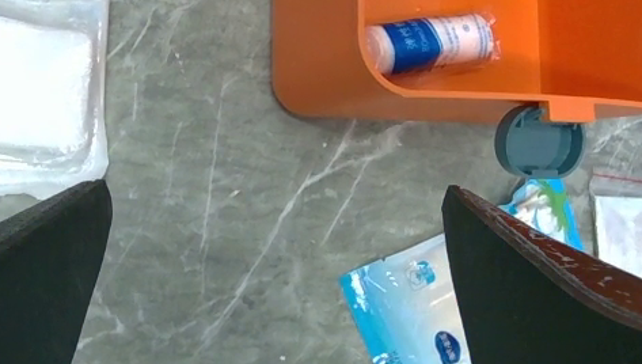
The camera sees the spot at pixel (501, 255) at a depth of 11.0cm.
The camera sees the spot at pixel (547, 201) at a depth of 40.8cm.
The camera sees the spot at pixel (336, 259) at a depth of 36.0cm.
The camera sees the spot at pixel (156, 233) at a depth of 31.7cm.
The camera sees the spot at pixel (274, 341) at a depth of 34.4cm.
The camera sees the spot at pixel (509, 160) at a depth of 27.7cm.
